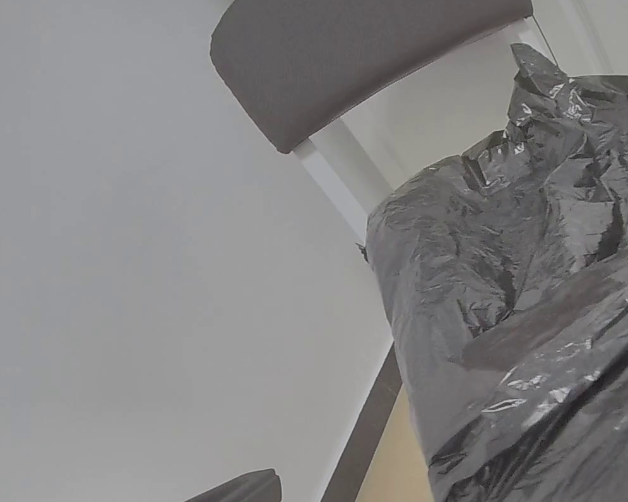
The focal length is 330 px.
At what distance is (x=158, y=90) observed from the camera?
678 millimetres

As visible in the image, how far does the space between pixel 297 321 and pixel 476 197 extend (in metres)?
0.536

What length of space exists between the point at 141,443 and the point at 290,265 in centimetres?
45.6

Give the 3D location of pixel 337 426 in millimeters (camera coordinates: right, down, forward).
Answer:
(37, 396, 685)

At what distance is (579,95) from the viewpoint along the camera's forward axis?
0.262m

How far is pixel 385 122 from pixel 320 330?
46.4 centimetres

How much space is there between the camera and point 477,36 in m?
0.357

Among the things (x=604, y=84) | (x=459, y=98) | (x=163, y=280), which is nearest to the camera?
(x=604, y=84)

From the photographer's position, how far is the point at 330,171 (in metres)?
0.406

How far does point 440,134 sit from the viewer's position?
0.568 metres

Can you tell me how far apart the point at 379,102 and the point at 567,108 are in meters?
0.383

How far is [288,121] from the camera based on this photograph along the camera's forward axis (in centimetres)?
37.3

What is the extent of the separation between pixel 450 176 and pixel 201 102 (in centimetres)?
64.8

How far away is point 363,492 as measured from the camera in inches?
24.57

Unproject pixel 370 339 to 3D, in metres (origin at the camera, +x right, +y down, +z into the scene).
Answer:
(0.141, 0.228, 0.821)

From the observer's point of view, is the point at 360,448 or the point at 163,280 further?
the point at 360,448

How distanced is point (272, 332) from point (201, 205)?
0.949 feet

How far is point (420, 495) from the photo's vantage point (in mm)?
510

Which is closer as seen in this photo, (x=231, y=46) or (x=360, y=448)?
(x=231, y=46)

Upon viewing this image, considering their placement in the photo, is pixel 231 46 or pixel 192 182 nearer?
pixel 231 46

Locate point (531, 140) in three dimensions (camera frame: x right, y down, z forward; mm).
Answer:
(193, -114, 260)

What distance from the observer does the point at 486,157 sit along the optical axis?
0.959ft

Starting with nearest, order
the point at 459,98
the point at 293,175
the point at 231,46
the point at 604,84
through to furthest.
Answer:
the point at 604,84, the point at 231,46, the point at 459,98, the point at 293,175
